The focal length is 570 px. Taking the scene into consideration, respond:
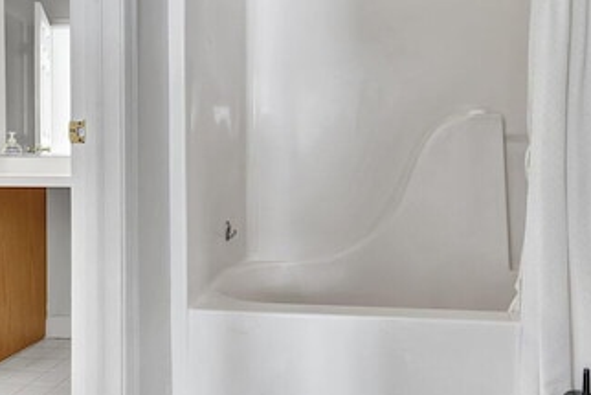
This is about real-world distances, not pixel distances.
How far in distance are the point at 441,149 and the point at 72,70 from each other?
59.5 inches

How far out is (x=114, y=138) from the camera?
1395 mm

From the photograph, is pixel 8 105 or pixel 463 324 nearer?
pixel 463 324

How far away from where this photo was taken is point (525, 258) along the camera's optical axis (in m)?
1.43

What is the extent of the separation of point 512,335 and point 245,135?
4.85 feet

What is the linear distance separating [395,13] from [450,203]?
891 millimetres

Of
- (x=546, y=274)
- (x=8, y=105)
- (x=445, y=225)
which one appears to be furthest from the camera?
(x=8, y=105)

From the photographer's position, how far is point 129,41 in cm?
140

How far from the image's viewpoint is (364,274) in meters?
2.38

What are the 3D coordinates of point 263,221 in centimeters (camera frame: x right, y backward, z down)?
(-14, -262, 11)

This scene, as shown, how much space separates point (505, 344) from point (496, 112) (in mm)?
1216

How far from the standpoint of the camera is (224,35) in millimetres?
2224

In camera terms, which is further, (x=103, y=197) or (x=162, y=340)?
(x=162, y=340)

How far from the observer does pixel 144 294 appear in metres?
1.54

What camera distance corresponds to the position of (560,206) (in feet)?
4.45

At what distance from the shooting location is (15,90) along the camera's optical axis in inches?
109

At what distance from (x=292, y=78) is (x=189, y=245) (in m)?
1.11

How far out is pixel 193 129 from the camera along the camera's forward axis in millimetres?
1835

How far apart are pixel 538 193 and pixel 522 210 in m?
1.10

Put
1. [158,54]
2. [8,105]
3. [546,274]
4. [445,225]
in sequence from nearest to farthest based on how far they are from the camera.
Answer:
[546,274], [158,54], [445,225], [8,105]

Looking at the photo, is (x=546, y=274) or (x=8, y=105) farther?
(x=8, y=105)

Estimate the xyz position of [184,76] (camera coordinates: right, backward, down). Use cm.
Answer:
(-34, -175, -37)

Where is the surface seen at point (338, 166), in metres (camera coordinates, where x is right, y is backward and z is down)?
(0.20, -2.58, -0.14)
